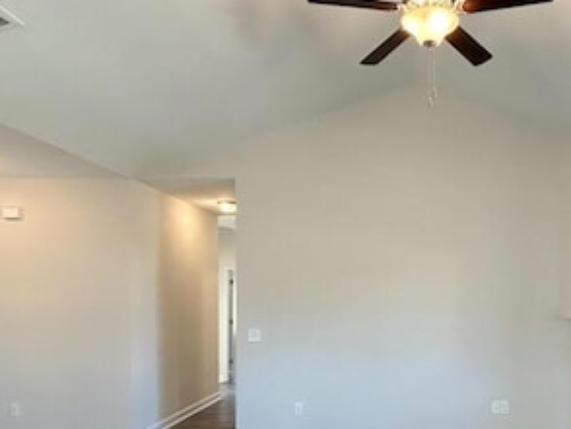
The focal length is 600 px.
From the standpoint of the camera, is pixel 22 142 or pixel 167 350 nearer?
pixel 22 142

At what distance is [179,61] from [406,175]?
95.7 inches

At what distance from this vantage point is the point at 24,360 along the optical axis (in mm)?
6197

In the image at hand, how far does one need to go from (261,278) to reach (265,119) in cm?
149

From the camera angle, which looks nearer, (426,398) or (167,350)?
(426,398)

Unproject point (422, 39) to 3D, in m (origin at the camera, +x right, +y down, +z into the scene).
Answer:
(0.69, -0.85, 3.02)

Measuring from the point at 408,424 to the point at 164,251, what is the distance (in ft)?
10.4

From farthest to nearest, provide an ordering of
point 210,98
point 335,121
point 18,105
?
point 335,121 > point 210,98 > point 18,105

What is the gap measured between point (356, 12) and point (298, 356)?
3143mm

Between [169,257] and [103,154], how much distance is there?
1.78 metres

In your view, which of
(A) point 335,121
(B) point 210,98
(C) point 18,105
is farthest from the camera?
(A) point 335,121

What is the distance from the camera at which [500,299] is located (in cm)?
548

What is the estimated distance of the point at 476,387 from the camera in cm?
542

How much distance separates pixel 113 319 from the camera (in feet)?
20.0

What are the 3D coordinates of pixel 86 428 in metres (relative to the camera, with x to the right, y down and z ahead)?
(-1.88, 2.09, 6.04)

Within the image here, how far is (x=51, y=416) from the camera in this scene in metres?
6.10

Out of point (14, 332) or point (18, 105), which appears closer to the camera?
point (18, 105)

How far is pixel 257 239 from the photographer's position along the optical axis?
6048mm

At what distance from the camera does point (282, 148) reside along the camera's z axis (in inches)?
241

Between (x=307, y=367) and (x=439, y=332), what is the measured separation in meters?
1.33

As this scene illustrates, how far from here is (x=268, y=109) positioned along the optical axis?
18.6ft

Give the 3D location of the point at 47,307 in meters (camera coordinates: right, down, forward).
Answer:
(-2.21, 0.94, 6.24)

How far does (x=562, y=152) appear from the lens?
17.8 feet
